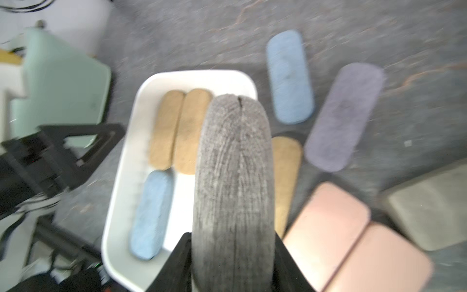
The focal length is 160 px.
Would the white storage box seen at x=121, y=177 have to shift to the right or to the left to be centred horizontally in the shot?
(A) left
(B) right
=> (B)
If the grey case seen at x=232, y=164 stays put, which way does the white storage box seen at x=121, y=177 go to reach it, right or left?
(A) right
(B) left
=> (A)
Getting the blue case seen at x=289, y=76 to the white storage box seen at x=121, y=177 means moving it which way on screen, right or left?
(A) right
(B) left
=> (B)
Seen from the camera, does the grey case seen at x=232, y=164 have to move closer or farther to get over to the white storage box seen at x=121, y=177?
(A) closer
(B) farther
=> (B)
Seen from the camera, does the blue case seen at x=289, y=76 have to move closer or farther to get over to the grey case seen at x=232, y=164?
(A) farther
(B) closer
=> (B)
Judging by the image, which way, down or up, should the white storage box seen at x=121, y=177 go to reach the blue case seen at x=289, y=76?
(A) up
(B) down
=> (A)
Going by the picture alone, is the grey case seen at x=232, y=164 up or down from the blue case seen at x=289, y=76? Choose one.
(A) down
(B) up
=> (A)
